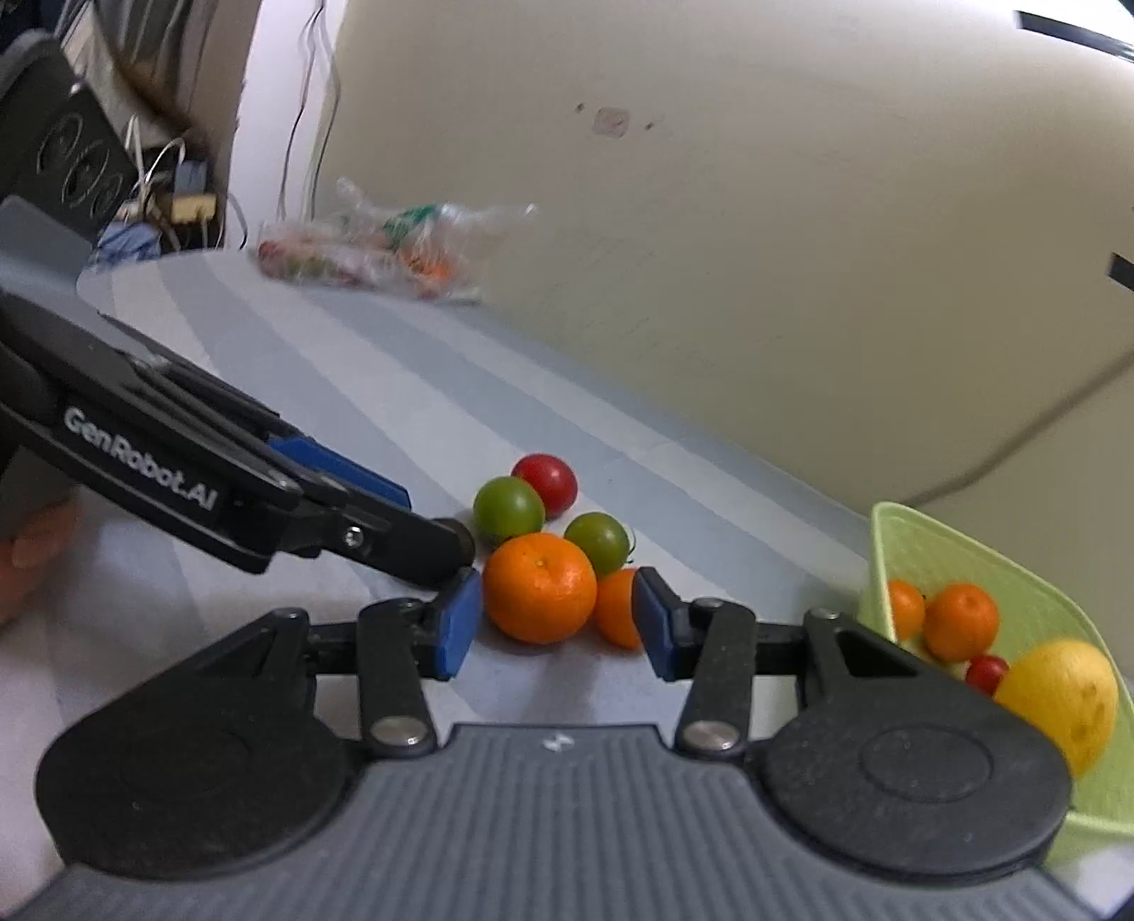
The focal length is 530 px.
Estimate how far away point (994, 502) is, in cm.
28.2
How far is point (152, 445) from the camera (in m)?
0.071
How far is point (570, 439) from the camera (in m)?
0.325
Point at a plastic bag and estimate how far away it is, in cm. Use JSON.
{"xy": [423, 251], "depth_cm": 51.8}
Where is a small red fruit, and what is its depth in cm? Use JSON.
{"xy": [557, 484], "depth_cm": 23.2}
